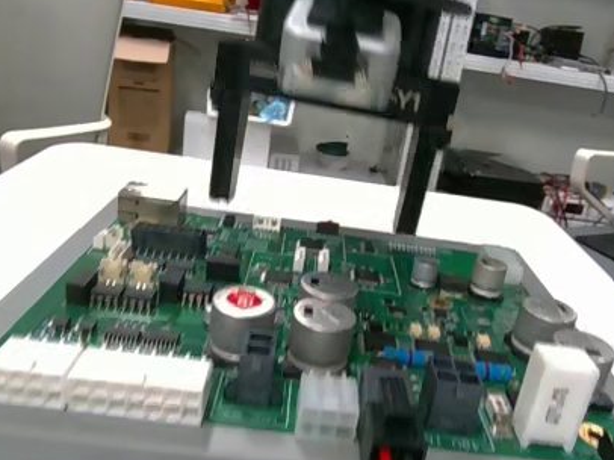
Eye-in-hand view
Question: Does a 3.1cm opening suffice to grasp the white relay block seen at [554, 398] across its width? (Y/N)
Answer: Y

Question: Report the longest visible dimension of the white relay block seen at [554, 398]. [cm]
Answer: 2.4

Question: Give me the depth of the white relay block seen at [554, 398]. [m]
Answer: 0.139

